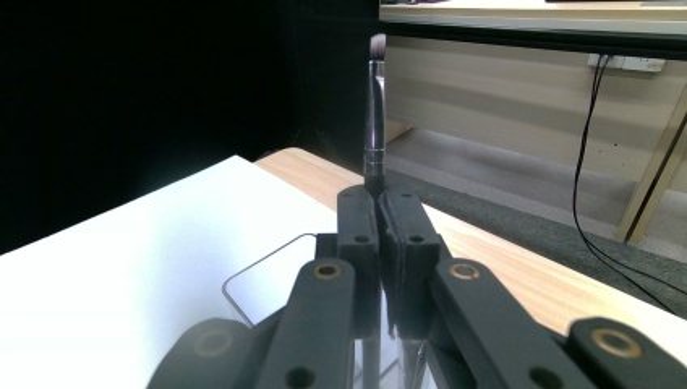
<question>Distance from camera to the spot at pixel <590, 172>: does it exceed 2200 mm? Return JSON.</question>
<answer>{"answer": false}</answer>
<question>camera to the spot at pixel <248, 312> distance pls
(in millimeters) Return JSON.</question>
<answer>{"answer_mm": 288}</answer>
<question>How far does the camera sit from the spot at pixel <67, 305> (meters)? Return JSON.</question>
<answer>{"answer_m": 0.310}</answer>
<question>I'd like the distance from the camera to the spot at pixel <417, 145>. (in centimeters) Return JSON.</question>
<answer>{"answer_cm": 191.3}</answer>
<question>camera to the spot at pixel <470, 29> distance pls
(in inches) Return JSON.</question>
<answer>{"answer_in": 33.6}</answer>
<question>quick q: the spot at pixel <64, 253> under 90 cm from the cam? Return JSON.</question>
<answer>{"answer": true}</answer>
